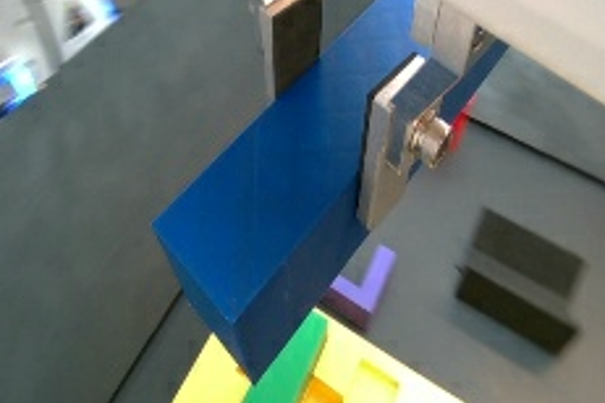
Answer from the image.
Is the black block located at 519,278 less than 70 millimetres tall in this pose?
yep

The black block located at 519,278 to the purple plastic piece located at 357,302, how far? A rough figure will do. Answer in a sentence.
The distance from the black block located at 519,278 to the purple plastic piece located at 357,302 is 203 millimetres.

